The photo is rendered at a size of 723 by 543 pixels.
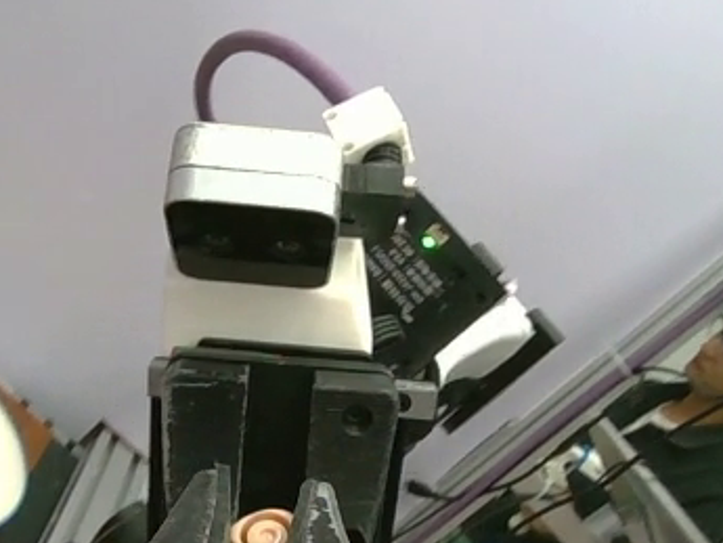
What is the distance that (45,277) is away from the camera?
752 millimetres

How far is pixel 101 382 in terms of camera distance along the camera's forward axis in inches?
30.76

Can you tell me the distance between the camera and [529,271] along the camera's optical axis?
2.517 ft

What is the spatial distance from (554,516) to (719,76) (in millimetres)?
478

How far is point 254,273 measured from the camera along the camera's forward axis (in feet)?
0.716

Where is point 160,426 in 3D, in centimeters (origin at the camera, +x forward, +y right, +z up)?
(21.3, -5.4, -4.1)

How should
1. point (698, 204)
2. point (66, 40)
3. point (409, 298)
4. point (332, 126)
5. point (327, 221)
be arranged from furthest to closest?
point (698, 204) > point (66, 40) > point (409, 298) > point (332, 126) > point (327, 221)

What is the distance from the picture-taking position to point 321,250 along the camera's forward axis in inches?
8.15

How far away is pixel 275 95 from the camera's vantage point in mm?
722

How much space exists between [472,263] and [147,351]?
552 millimetres

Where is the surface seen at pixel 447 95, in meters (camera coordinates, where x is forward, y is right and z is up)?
(0.728, 0.073, 0.149)

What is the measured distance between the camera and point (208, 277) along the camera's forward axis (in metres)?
0.222

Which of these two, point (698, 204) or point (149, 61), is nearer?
point (149, 61)

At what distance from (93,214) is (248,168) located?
587 mm

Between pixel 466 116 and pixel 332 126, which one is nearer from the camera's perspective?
pixel 332 126

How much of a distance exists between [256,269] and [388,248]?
82 millimetres

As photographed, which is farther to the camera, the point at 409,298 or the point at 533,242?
the point at 533,242

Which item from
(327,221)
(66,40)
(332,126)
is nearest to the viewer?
(327,221)

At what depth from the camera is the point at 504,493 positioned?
2.744 feet

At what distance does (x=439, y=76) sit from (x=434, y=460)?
0.368 metres

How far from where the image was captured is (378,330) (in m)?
0.288

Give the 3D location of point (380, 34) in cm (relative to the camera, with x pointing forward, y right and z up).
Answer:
(71.3, 1.5, 19.7)

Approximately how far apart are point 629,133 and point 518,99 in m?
0.102
